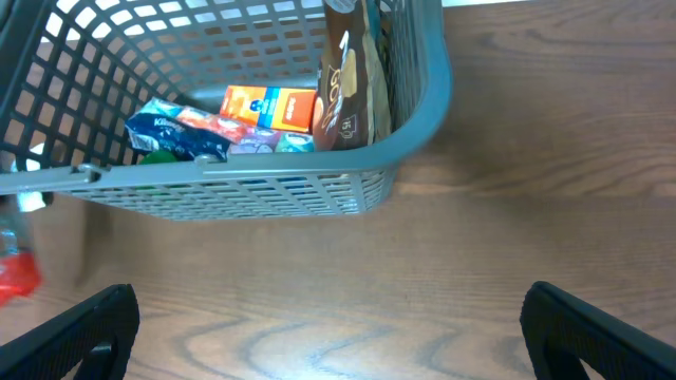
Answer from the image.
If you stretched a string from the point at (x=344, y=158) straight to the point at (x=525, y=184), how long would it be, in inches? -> 14.1 in.
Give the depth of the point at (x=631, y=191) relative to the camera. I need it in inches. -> 17.6 in.
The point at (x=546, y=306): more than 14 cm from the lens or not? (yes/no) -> No.
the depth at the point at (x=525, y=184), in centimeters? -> 47.2 cm.
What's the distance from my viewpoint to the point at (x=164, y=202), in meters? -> 0.374 m.
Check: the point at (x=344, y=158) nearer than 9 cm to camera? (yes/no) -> No.
